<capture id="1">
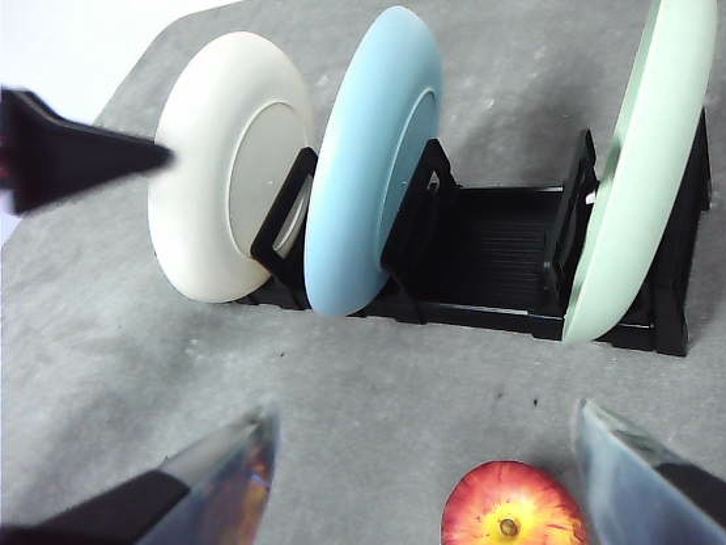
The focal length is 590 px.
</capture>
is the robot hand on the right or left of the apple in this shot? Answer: Left
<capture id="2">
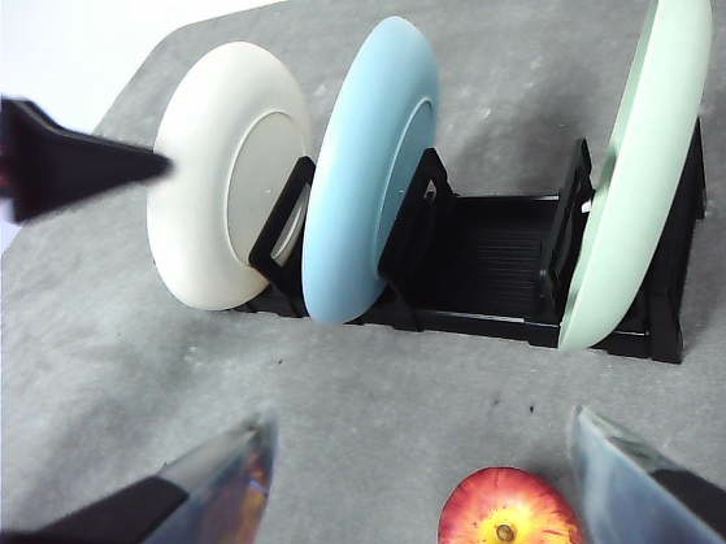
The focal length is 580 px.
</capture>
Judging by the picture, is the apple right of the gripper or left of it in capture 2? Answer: Right
